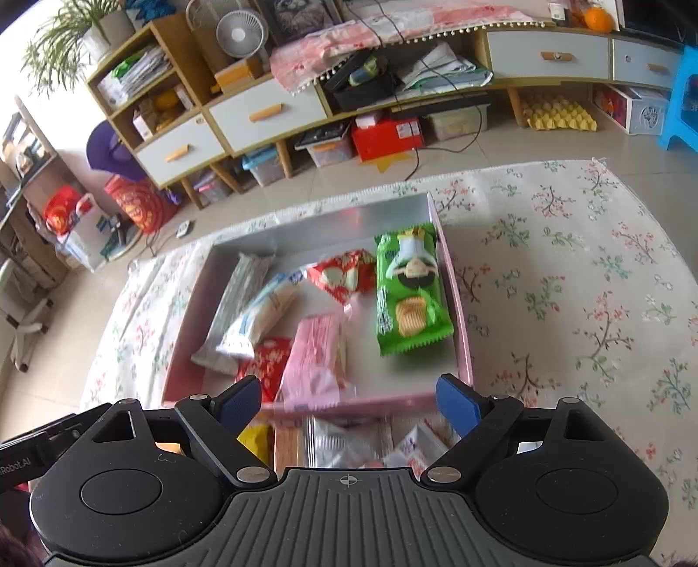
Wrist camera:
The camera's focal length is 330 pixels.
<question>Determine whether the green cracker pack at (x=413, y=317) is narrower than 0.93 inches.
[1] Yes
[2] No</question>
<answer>2</answer>
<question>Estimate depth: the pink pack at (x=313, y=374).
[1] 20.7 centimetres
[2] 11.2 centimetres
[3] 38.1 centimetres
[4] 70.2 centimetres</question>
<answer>1</answer>
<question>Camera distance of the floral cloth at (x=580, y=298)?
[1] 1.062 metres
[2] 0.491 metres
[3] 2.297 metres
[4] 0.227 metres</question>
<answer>4</answer>
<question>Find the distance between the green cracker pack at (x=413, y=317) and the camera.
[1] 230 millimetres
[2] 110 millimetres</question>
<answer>1</answer>
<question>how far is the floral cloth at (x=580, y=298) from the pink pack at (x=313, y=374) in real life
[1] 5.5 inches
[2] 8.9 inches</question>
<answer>2</answer>
